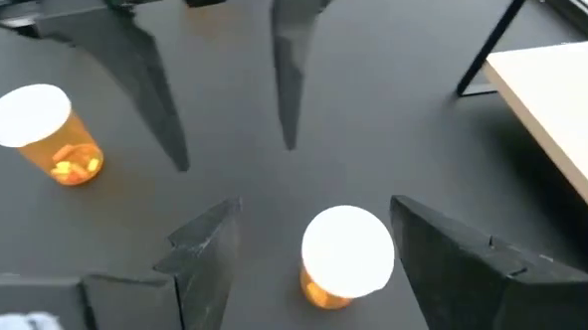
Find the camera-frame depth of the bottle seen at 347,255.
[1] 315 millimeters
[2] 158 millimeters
[2] 158 millimeters
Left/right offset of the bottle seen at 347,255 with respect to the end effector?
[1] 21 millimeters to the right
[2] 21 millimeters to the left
[1] 21 millimeters to the right
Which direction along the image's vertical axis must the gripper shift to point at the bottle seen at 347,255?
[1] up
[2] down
[2] down
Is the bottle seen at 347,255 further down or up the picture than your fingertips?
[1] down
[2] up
[1] down
